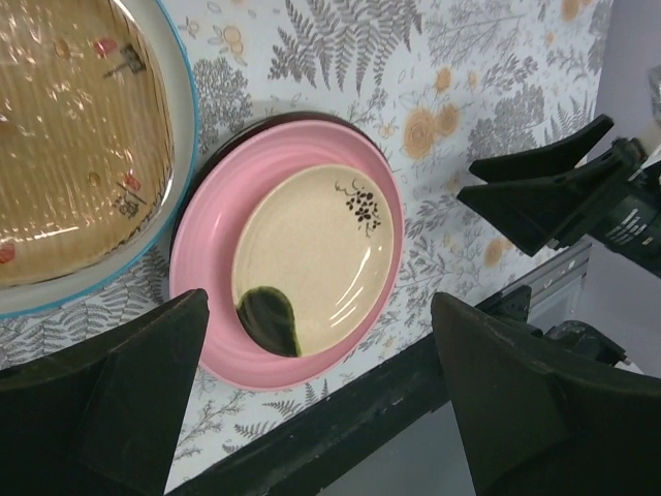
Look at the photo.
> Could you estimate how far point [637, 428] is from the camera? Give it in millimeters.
roughly 52 millimeters
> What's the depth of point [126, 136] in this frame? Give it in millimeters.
roughly 209 millimeters
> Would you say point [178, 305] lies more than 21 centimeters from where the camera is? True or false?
false
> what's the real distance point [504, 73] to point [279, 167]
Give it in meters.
roughly 0.306 meters
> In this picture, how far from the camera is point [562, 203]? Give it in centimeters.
roughly 31.3 centimeters
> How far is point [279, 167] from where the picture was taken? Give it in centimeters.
roughly 27.0 centimeters
